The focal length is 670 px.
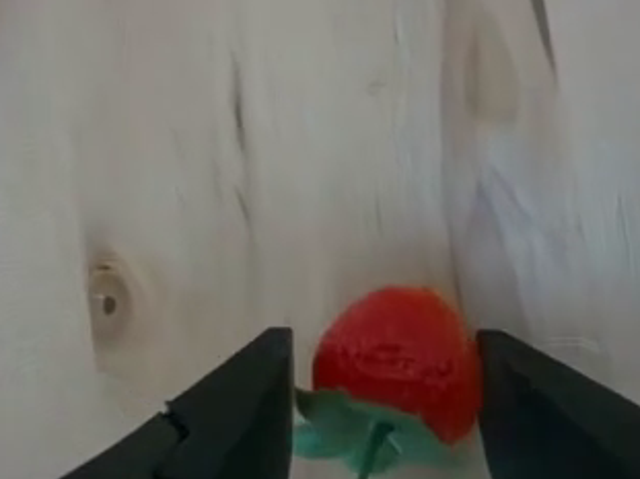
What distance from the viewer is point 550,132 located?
11.5 cm

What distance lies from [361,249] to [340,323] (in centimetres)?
1.7

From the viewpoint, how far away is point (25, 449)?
11.9cm

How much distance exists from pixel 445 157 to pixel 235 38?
44 millimetres

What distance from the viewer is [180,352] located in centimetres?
11.8

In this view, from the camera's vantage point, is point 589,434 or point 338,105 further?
point 338,105

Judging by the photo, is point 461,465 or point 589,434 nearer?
point 589,434

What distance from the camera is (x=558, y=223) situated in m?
0.113

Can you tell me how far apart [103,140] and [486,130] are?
0.069 m

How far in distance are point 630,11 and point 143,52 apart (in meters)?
0.087

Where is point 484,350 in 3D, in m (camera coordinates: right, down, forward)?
(0.025, 0.017, 0.101)

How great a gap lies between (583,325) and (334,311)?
4.2cm

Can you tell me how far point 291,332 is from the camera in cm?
10.6

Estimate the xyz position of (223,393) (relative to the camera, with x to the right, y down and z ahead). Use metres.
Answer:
(-0.012, 0.018, 0.080)

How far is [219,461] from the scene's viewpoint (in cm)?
6.3

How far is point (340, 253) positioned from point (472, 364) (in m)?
0.029

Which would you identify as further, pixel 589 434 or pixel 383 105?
pixel 383 105

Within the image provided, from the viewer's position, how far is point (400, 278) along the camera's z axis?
11.5 cm

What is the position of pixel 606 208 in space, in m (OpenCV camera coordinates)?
(0.049, -0.005, 0.112)

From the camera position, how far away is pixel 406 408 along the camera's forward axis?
0.100 m

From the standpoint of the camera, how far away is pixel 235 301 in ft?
0.387
